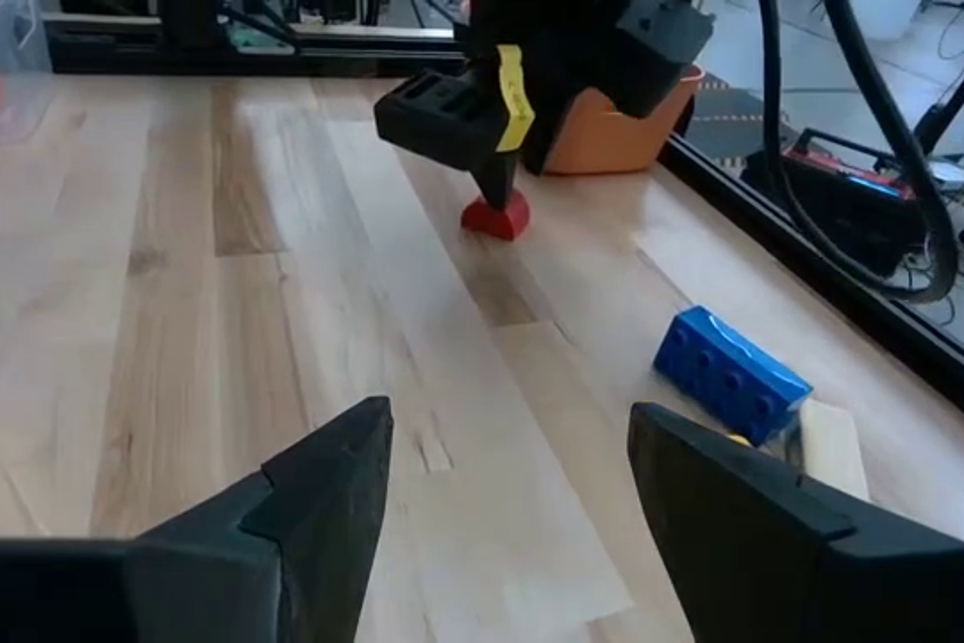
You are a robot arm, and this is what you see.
Measured from the fingertips, the blue block located at (731, 372) is 187 mm away.
